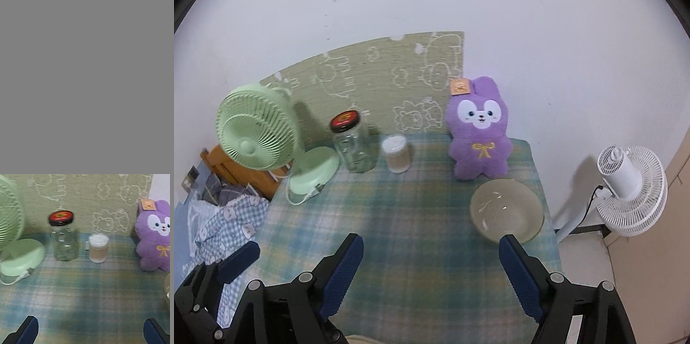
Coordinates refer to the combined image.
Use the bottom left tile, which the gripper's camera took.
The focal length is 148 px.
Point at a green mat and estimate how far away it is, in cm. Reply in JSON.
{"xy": [84, 190], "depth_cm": 40.3}
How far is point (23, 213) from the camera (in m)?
0.274
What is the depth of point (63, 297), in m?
0.371
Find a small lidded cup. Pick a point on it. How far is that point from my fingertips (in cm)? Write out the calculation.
Where the fingertips would meet: at (90, 315), depth ≈ 13.1 cm
Small lidded cup: at (98, 249), depth ≈ 40.5 cm
Ahead = object depth - fingertip depth = 40.5 - 13.1 = 27.4 cm
Right of the fingertips ≈ 2.3 cm
Down from the fingertips ≈ -11.3 cm
Distance = √(ahead² + right² + down²) = √(27.4² + 2.3² + (-11.3)²) = 29.7 cm
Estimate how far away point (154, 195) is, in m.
0.387
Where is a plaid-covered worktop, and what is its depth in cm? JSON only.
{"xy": [78, 297], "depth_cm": 37.0}
